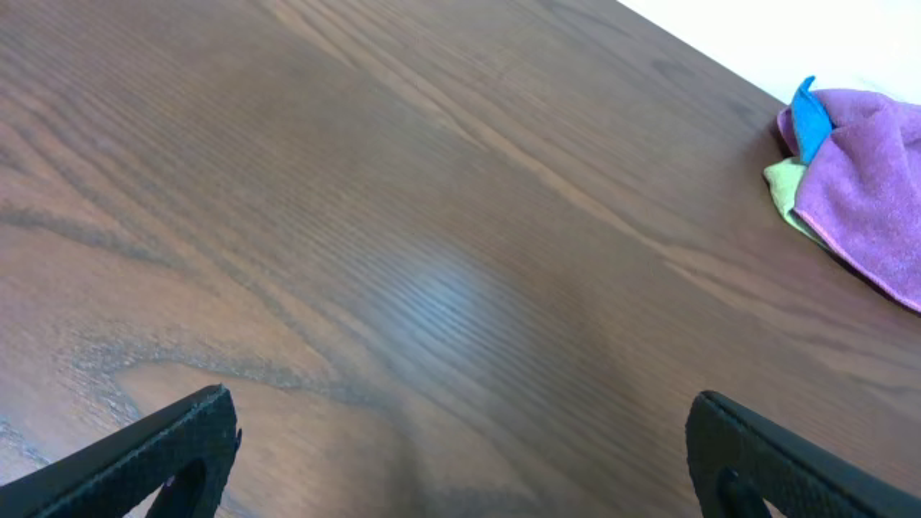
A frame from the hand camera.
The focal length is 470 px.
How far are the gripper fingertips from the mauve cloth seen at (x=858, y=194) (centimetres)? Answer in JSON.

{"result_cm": 42.0}

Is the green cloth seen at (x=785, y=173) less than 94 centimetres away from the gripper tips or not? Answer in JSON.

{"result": true}

